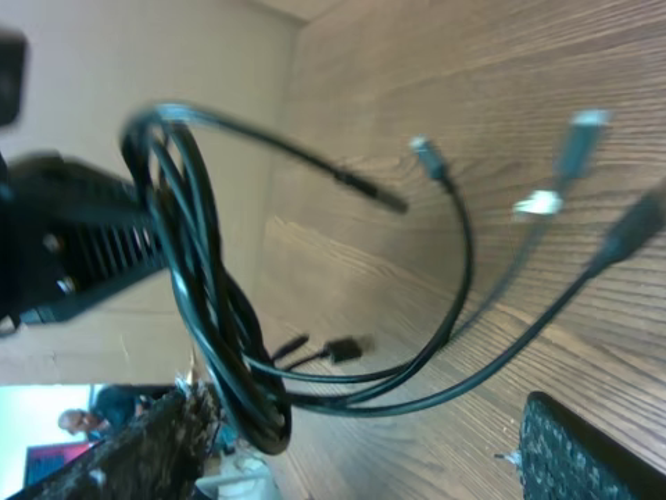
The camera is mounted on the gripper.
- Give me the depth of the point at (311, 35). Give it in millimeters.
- 839 millimeters
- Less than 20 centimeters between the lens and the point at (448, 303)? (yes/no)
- no
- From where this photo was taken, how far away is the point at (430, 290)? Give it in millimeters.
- 448 millimeters
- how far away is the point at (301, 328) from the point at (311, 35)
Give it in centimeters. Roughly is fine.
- 54 centimeters
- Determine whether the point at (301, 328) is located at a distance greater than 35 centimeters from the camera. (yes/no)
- yes
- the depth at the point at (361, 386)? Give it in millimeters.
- 543 millimeters
